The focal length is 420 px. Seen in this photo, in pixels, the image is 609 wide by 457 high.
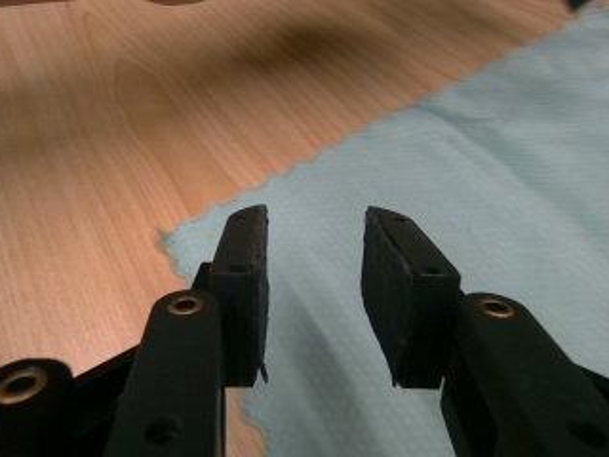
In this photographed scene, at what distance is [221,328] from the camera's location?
64 mm

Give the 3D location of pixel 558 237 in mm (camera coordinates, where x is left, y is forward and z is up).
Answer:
(-90, 151, -3)

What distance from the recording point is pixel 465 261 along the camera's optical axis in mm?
145

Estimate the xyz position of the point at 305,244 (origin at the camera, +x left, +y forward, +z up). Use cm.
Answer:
(0.0, 14.9, -0.6)

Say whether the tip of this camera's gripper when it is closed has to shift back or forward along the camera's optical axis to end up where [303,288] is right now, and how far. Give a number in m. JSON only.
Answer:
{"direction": "forward", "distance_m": 0.027}

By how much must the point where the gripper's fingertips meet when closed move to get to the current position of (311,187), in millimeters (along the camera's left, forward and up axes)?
(0, 50, 23)

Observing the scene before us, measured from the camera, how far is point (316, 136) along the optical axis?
0.179 metres

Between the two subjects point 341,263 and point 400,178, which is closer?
point 341,263

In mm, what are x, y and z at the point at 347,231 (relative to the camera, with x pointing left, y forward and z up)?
(-15, 152, -1)

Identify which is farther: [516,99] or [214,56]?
[214,56]

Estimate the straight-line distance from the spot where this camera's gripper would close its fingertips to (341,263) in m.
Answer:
0.034

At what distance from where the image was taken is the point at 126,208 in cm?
15.8

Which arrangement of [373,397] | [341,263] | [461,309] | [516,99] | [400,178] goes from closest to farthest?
[461,309] → [373,397] → [341,263] → [400,178] → [516,99]

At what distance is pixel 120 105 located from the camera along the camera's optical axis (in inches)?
7.50

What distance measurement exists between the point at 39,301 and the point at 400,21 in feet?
0.712

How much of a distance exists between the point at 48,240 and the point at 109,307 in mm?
40

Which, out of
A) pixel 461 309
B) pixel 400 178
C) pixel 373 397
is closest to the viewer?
pixel 461 309

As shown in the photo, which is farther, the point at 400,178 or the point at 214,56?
the point at 214,56

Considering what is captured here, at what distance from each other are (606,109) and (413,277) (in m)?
0.170

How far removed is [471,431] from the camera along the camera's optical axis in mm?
66

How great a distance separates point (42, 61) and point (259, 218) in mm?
192

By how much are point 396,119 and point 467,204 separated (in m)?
0.051

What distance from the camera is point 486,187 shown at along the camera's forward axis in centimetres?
16.3

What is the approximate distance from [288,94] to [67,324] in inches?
5.25

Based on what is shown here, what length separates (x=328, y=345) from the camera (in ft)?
0.423

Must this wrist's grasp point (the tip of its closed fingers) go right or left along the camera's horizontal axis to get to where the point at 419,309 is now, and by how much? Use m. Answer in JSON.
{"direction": "right", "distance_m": 0.017}

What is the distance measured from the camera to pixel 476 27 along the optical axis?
222 mm
